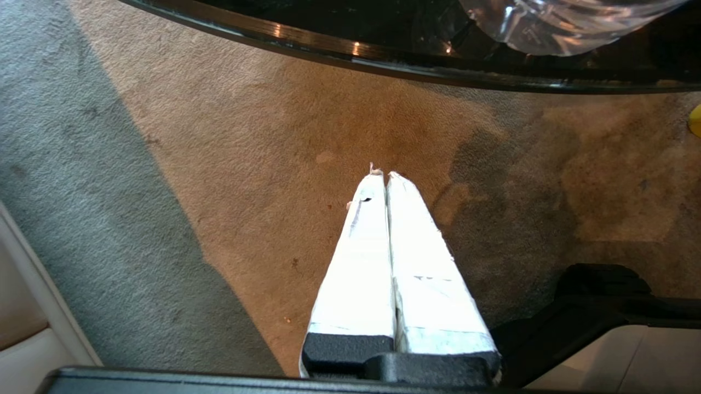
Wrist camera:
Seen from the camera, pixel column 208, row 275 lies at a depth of 573 mm.
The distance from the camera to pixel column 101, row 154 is 562 mm.
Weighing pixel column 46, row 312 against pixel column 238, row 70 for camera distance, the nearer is pixel column 46, row 312.
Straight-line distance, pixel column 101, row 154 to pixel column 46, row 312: 254 mm.
